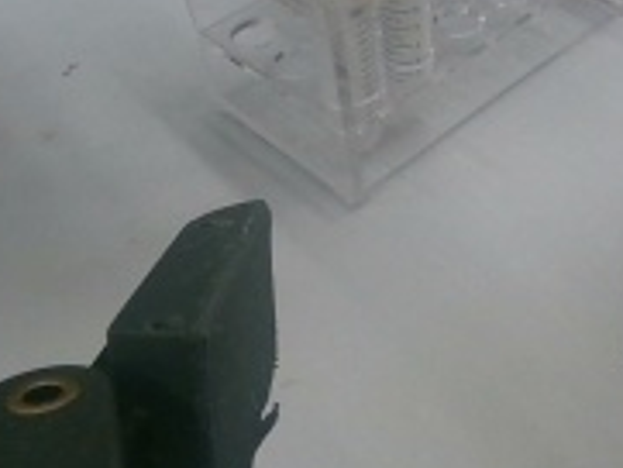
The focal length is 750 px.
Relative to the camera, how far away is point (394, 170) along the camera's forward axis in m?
0.26

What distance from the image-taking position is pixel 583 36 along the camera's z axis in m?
0.29

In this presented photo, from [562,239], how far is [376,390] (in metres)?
0.08

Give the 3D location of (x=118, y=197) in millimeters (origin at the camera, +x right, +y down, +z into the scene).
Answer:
(-65, -12, 268)

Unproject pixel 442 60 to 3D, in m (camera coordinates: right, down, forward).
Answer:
(0.043, -0.057, 0.245)

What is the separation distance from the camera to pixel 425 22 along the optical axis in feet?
0.76

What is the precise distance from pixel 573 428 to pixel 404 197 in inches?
3.74

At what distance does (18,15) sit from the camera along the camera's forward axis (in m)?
0.36

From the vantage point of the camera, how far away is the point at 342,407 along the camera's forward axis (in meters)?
0.20

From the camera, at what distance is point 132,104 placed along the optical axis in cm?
30.2

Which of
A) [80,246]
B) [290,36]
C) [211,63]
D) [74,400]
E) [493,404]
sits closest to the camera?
[74,400]

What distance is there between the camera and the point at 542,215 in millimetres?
233

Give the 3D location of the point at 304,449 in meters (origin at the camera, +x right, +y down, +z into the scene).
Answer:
(-0.001, 0.056, 0.195)

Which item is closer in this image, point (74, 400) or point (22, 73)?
point (74, 400)

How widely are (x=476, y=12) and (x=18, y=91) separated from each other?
0.18 m

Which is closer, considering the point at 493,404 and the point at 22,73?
the point at 493,404

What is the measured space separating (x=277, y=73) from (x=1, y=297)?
0.11 m

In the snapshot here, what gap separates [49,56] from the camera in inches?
13.04

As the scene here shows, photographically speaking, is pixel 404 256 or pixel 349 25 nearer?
pixel 349 25

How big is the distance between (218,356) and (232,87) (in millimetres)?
225

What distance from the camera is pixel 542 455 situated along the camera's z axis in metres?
0.18

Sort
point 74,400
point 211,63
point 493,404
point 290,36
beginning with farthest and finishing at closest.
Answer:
1. point 211,63
2. point 290,36
3. point 493,404
4. point 74,400

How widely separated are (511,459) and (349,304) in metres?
0.07
